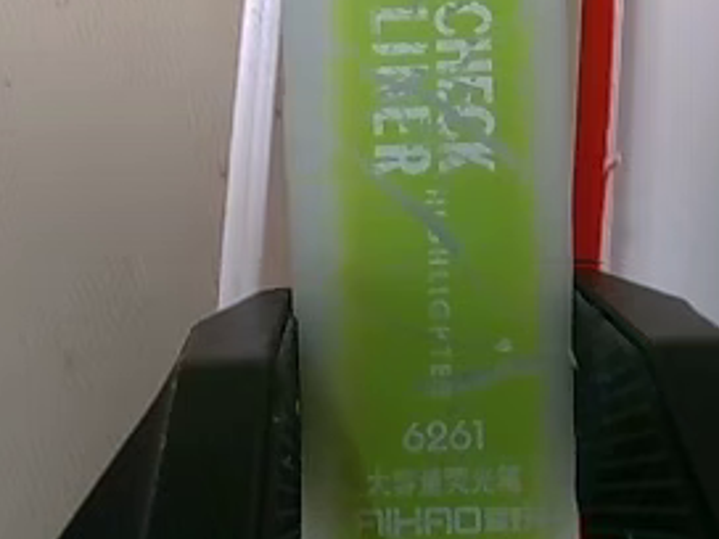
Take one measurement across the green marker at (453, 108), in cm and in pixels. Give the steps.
True size ≈ 2.3 cm
Edge pixels: (288, 113), (569, 105)
Apparent size = √((569 − 288)² + (113 − 105)²) = 281 px
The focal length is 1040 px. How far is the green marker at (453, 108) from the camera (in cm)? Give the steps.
Distance = focal length × true size ÷ apparent size = 1040 × 2.3 ÷ 281 = 8.5 cm
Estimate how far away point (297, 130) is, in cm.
8.7
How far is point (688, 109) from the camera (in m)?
0.133
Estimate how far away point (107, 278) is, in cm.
12.7
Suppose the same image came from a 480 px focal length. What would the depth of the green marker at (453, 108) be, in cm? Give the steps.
Distance = focal length × true size ÷ apparent size = 480 × 2.3 ÷ 281 = 3.9 cm
